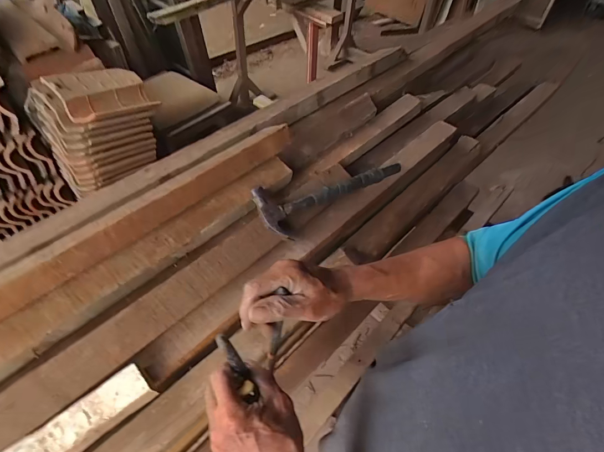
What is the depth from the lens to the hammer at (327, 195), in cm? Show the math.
Edges: (251, 194), (401, 168)
Real size parallel to the image plane ≈ 30.3 cm
Apparent size = √((401 − 251)² + (194 − 168)²) = 152 px
Focal length ≈ 320 px
Distance from the camera = focal length × real size / apparent size = 320 × 30.3 / 152 = 63.8 cm
